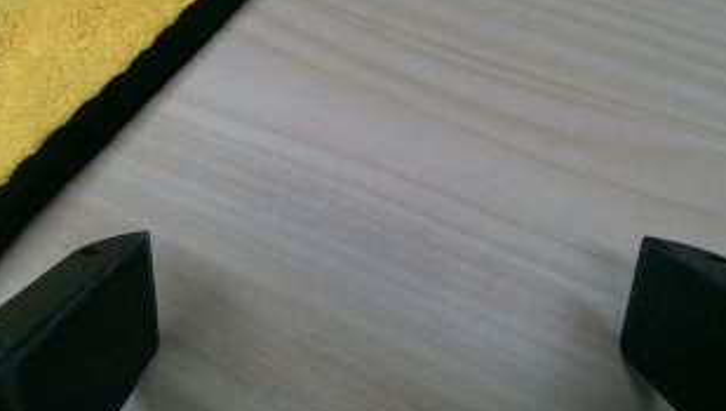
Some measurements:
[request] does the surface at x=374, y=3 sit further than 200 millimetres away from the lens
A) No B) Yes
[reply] A
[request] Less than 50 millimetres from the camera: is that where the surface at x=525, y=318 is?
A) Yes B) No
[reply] B
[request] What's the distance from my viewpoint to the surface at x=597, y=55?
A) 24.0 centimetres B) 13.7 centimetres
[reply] B
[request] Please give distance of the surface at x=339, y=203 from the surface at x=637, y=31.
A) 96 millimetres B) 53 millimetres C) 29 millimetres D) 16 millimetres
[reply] A
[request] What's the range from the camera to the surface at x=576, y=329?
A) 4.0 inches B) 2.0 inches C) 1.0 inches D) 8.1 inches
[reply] A
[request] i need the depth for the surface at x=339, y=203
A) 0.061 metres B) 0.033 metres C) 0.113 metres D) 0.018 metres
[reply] C
